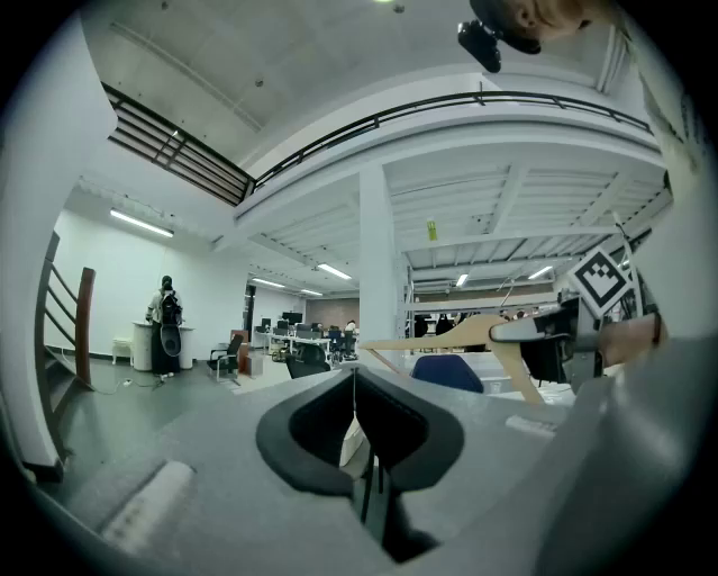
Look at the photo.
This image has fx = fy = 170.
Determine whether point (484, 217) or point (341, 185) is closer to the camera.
point (341, 185)
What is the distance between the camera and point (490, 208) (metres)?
2.06
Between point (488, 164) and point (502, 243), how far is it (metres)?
1.13
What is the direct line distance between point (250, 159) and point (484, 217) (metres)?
5.84
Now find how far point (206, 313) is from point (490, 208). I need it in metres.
5.57
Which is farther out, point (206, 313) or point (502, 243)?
point (206, 313)
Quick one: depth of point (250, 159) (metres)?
3.59
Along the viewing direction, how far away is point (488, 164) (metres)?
1.36
